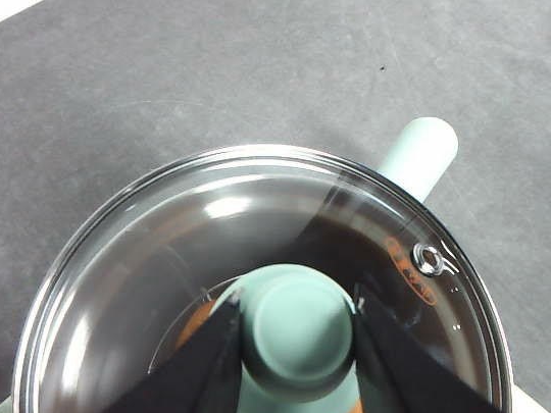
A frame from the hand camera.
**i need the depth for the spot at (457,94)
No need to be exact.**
The camera sees the spot at (457,94) at a depth of 16 inches.

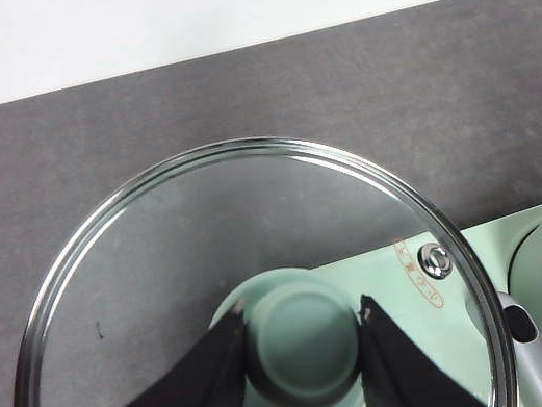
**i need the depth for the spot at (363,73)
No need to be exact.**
The camera sees the spot at (363,73) at a depth of 21 inches.

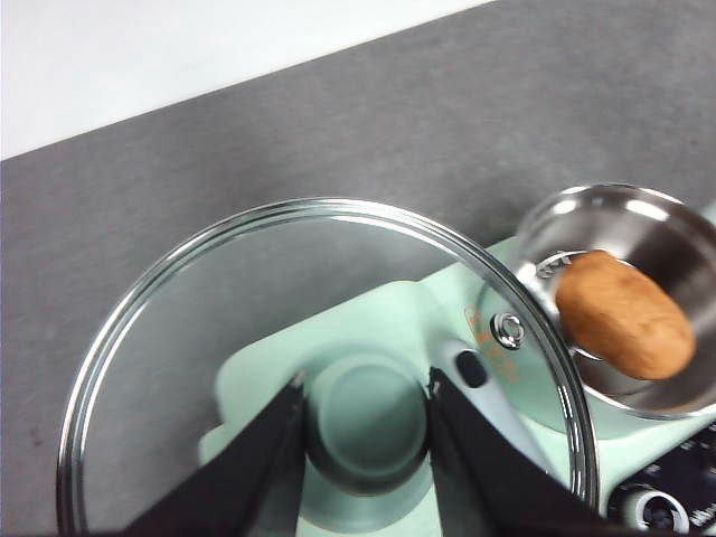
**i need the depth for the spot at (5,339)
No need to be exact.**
The camera sees the spot at (5,339) at a depth of 17 inches.

